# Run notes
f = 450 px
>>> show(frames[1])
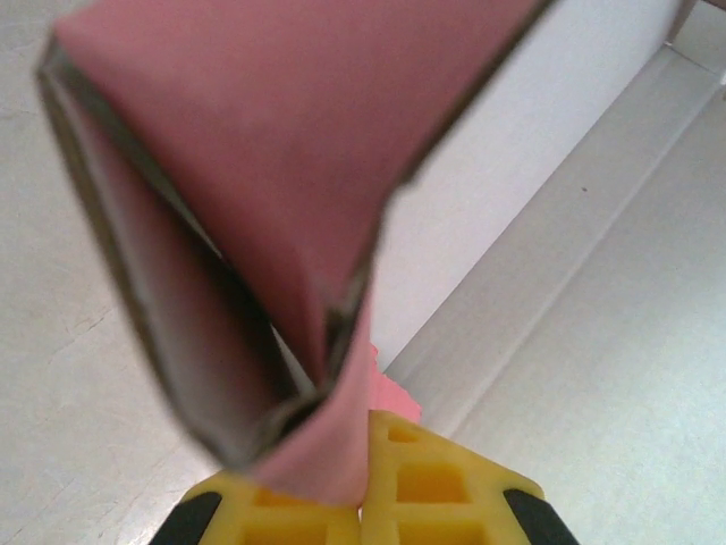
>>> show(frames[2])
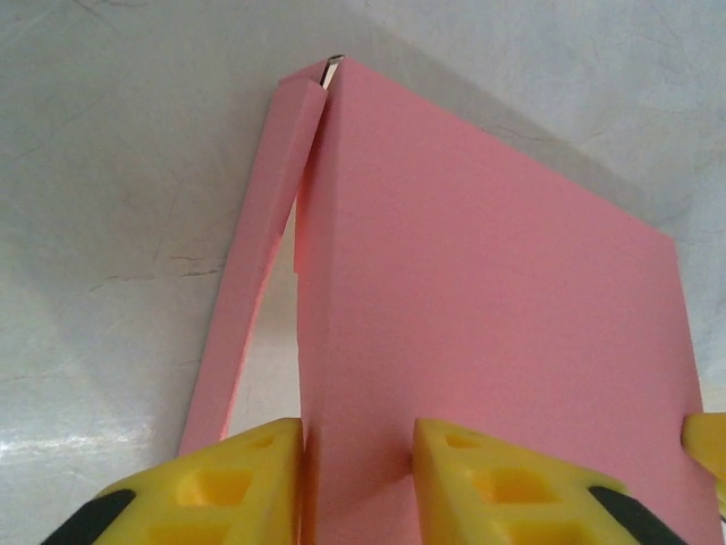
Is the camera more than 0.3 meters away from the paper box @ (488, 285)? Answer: No
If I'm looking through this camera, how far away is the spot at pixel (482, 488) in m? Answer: Around 0.070 meters
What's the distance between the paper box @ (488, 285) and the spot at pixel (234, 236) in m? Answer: Around 0.069 meters
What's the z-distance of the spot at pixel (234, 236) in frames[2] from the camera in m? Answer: Around 0.122 meters
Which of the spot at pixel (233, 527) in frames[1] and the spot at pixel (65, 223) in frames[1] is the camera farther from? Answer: The spot at pixel (65, 223) in frames[1]
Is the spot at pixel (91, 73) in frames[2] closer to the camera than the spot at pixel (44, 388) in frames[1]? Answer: Yes
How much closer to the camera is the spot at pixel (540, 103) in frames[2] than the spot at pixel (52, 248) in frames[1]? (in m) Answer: 0.038 meters
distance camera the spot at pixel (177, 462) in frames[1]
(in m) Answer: Around 0.250 meters
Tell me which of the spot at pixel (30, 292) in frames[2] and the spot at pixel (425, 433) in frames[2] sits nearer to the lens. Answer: The spot at pixel (425, 433) in frames[2]
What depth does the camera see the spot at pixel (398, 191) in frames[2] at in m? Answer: Around 0.103 meters
